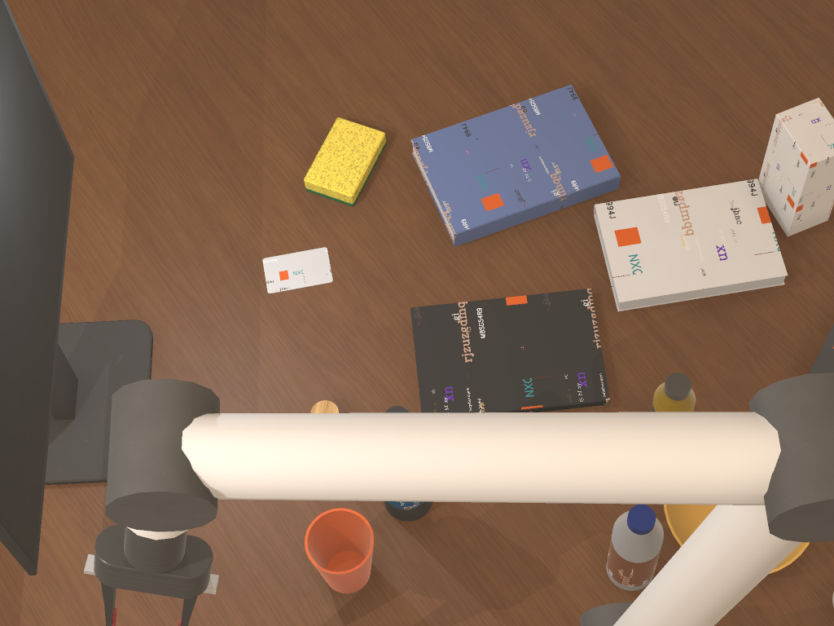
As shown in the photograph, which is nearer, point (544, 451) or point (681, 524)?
point (544, 451)

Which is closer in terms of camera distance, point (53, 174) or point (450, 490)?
point (450, 490)

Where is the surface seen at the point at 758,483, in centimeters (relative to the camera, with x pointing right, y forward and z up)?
(25.2, 113.0, -12.6)

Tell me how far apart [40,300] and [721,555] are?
85.1 cm

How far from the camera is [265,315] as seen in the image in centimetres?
197.3

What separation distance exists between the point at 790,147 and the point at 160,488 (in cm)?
99.7

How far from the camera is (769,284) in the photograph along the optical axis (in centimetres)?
195.4

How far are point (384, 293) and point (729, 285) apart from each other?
439mm

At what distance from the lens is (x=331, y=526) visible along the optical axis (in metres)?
1.758

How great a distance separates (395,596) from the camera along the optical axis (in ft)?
5.867

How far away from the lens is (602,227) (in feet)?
6.502

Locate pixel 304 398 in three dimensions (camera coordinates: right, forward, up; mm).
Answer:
(-141, 1914, -107)

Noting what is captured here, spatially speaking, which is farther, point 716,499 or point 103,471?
point 103,471

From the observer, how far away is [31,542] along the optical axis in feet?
5.430

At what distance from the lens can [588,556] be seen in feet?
5.904

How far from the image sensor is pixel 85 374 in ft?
6.345

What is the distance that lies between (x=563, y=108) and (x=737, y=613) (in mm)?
713
